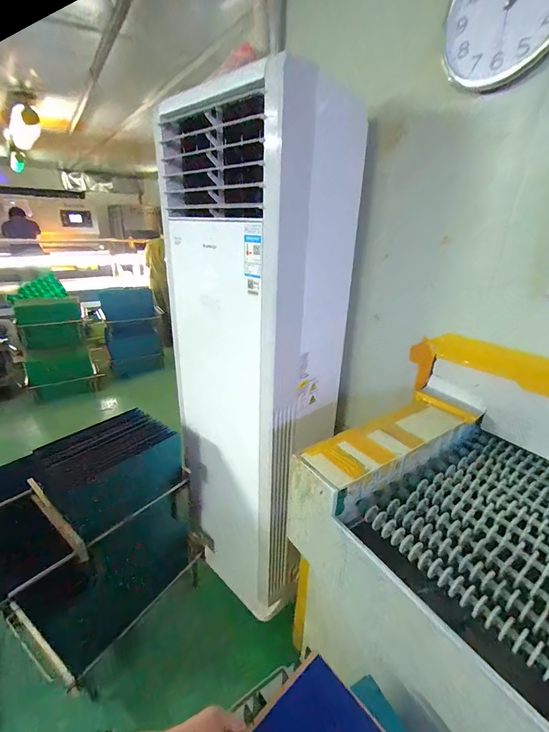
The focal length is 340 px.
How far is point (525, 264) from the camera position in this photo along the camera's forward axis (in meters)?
0.857

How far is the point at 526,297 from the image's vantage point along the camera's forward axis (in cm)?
87.7

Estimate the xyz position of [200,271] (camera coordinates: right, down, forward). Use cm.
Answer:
(-25.7, -32.7, 117.8)

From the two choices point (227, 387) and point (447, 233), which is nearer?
point (447, 233)

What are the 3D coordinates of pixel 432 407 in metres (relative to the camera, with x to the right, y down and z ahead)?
(0.469, 0.124, 1.007)

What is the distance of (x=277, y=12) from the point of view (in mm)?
1344

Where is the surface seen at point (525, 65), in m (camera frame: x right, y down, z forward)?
(0.555, -0.665, 0.750)

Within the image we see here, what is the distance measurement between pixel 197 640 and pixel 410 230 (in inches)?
72.71

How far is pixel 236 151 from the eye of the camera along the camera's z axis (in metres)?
0.947

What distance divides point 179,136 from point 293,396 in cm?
91.1

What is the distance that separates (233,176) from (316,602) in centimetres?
116.0

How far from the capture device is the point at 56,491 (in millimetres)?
1275

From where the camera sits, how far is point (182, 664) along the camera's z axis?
1.451 m

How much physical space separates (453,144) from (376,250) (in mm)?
329

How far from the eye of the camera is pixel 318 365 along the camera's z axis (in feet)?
3.977

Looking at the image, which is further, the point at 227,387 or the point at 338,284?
the point at 227,387

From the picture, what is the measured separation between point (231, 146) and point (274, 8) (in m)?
0.869

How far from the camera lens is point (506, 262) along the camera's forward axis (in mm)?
894

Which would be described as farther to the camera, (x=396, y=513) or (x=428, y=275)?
(x=428, y=275)

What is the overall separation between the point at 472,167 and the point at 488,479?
31.83 inches

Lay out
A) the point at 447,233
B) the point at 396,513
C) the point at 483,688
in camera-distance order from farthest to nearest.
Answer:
the point at 447,233 > the point at 396,513 > the point at 483,688

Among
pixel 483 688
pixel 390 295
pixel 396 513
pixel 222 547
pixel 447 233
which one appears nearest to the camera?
pixel 483 688

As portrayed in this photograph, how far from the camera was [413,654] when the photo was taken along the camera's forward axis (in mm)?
603
